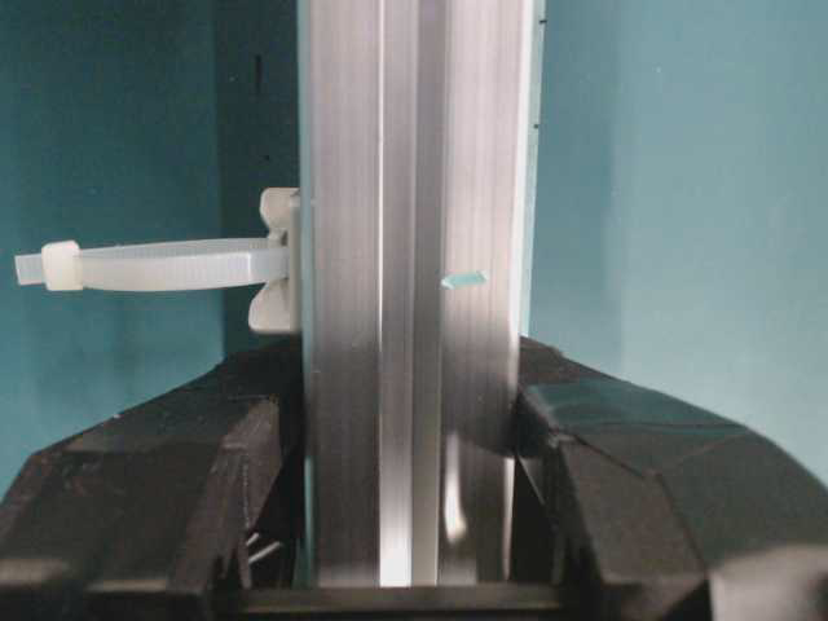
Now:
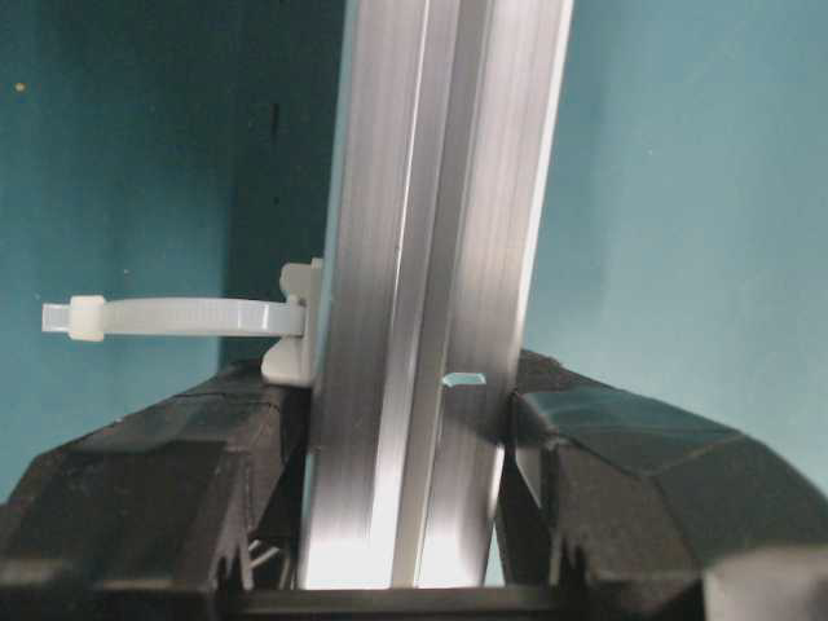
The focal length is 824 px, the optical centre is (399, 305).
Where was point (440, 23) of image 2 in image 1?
out of view
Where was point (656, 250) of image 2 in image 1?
[676, 159]
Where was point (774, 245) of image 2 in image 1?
[807, 141]
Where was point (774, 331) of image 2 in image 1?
[817, 237]
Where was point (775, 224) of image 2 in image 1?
[806, 117]
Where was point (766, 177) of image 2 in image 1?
[791, 66]
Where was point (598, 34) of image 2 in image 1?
out of view
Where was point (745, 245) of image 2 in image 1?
[775, 144]
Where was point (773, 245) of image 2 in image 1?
[806, 141]
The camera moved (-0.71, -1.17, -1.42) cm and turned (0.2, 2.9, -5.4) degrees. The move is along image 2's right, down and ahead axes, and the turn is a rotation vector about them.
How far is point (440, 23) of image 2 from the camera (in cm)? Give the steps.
In image 1: out of view, so can't triangulate
Estimated depth ≈ 11.0 cm
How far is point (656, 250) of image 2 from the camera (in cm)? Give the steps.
In image 1: (676, 159)
Lens distortion: small
Corrected for the turn = (676, 159) rotated by (-0.2, -2.9, 5.4) degrees = (642, 189)
Disparity in y = 189 − 250 = -61 px
Pixels from centre = 189 − 305 = -116 px
Depth = (focal length × move down − pixels from centre × move ahead) ÷ disparity = (824 × (-1.17) − (-116) × (-1.42)) ÷ (-61) = (-964.08 − 164.72) ÷ (-61) = -1128.8 ÷ (-61) = 18.5 cm
